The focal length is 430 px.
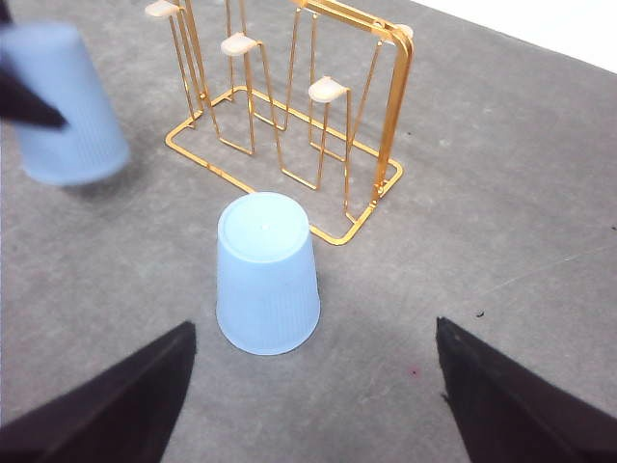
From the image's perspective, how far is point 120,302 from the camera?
0.352 m

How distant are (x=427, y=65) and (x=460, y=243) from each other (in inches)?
11.45

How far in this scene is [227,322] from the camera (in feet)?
1.051

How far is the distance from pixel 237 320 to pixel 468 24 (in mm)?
579

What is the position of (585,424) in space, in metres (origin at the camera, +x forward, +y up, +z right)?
(0.073, -0.033, 0.045)

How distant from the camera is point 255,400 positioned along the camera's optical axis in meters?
0.311

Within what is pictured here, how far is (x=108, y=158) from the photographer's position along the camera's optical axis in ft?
1.180

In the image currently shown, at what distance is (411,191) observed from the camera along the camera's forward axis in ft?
1.451

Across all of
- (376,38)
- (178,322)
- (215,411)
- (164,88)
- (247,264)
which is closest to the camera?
(247,264)

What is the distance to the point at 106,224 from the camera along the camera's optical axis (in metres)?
0.398

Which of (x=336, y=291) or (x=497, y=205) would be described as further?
(x=497, y=205)

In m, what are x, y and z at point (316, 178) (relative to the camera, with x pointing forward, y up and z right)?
(0.445, 0.052, 0.000)

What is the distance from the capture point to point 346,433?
0.301 meters

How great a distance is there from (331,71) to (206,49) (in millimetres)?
168

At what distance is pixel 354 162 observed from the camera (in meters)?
0.464

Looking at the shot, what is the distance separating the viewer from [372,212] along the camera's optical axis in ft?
1.386

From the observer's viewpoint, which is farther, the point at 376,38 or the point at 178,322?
the point at 376,38

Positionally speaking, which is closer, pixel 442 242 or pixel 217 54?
pixel 442 242

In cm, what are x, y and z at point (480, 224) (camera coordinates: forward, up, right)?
(42.1, 0.6, 15.8)

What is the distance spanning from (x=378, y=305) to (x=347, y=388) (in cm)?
7.4

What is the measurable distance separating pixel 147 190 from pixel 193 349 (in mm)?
338

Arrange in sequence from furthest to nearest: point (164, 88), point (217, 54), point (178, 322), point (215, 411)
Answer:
point (217, 54)
point (164, 88)
point (178, 322)
point (215, 411)

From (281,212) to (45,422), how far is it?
21.0 centimetres
